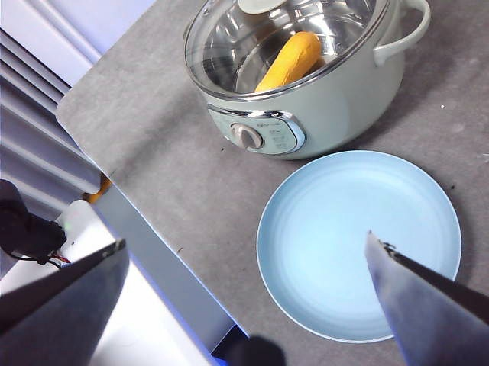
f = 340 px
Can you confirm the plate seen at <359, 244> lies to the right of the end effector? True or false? true
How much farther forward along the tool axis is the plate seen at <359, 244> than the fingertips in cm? 19.6 cm
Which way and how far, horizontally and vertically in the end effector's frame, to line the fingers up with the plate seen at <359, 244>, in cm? right: 11.4 cm, then down: 11.8 cm
